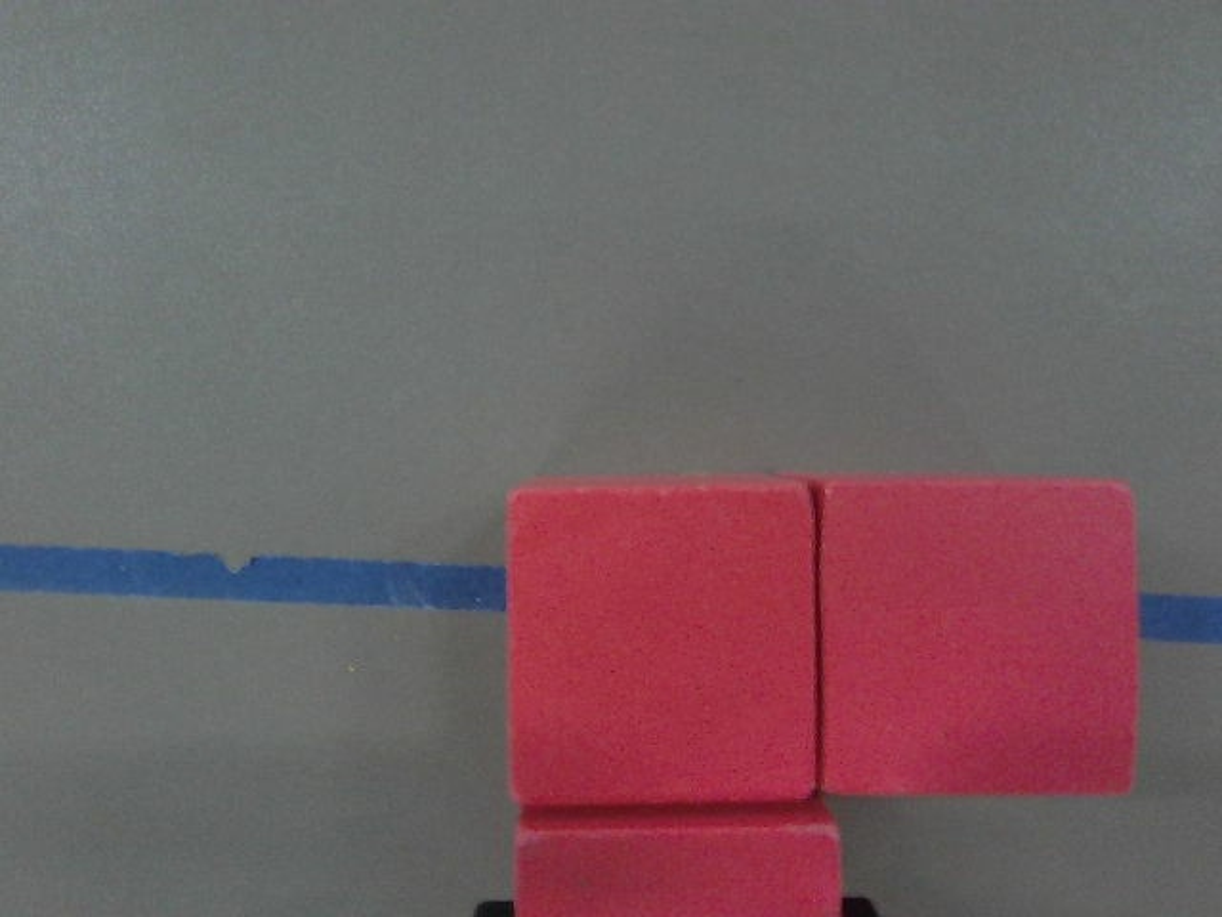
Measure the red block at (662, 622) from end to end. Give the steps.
Physical size ≈ 5.1 cm
Opposite edges: (662, 480), (662, 801)
Apparent size = 801 − 480 = 321 px
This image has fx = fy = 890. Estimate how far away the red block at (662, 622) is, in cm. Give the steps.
Distance = focal length × physical size ÷ apparent size = 890 × 5.1 ÷ 321 = 14.1 cm
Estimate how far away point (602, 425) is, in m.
0.191
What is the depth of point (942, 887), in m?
0.193
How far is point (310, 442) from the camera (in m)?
0.190
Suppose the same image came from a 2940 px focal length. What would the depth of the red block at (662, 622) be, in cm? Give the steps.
Distance = focal length × physical size ÷ apparent size = 2940 × 5.1 ÷ 321 = 46.7 cm
